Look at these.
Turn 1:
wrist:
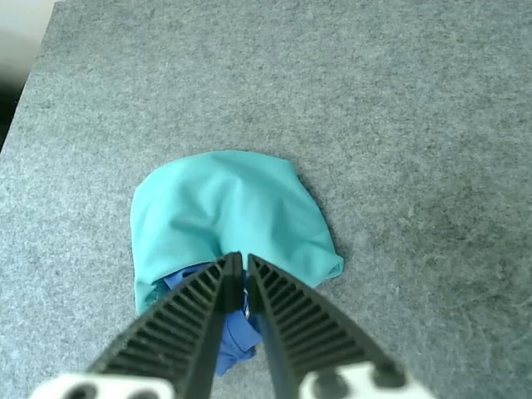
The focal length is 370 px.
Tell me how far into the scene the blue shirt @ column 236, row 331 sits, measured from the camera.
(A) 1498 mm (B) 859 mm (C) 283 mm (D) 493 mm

(C)

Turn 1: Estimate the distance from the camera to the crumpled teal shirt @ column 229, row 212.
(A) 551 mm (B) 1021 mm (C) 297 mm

(C)

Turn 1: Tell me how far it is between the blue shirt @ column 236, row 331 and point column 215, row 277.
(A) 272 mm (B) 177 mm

(B)

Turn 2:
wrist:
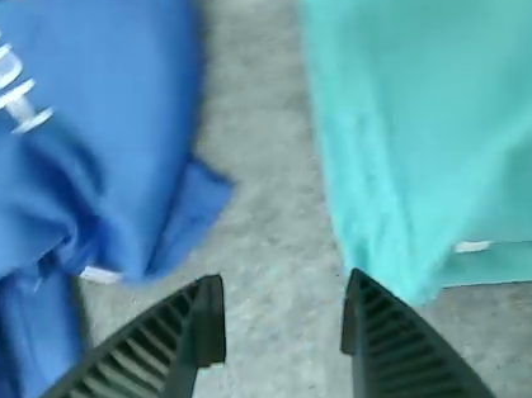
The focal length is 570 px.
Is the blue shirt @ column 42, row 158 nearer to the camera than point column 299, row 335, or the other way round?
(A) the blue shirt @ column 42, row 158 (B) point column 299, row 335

(A)

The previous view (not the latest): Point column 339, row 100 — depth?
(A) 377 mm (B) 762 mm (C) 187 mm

(A)

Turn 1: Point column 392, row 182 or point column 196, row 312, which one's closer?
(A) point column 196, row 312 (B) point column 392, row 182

(A)

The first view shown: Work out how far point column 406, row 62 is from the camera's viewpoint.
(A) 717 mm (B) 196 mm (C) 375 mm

(C)

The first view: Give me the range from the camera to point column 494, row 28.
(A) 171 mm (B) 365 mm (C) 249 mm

(B)

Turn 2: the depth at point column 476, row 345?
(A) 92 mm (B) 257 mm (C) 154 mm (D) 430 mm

(B)

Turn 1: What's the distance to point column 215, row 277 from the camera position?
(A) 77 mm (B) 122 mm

(B)

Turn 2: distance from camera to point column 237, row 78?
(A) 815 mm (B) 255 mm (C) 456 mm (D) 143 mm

(B)

